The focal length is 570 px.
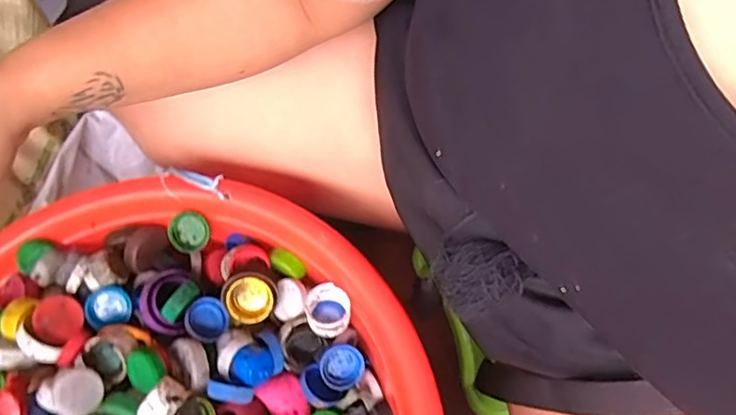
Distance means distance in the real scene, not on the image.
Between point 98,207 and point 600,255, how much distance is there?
0.353 m

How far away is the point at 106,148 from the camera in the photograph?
2.165ft

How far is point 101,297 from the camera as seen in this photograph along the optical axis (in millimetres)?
410

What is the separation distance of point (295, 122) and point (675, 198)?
0.968 feet

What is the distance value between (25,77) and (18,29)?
388 mm

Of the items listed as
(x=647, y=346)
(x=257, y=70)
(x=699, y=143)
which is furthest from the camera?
(x=257, y=70)

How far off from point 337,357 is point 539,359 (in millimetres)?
139

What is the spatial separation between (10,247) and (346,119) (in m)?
0.270

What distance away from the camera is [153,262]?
1.422 ft

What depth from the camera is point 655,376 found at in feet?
0.813

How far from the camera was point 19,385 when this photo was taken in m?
0.375

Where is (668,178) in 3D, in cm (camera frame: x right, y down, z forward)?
(10.5, -1.0, 20.6)

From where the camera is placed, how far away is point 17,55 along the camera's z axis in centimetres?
32.0

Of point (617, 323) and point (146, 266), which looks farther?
point (146, 266)

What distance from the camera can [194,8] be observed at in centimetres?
34.0

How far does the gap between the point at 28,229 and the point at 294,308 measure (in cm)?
20.7

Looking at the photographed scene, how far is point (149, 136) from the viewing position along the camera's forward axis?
46.9 cm

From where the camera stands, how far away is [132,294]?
0.425 m

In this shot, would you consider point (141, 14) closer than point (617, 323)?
No

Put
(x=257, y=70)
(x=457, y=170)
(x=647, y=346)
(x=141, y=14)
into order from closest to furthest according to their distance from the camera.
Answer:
(x=647, y=346) < (x=457, y=170) < (x=141, y=14) < (x=257, y=70)

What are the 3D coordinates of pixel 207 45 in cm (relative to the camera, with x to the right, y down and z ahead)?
(-10.1, -10.2, 35.6)

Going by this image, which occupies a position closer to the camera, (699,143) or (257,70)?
(699,143)

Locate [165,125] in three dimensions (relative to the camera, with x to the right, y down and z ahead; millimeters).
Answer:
(-164, -66, 453)
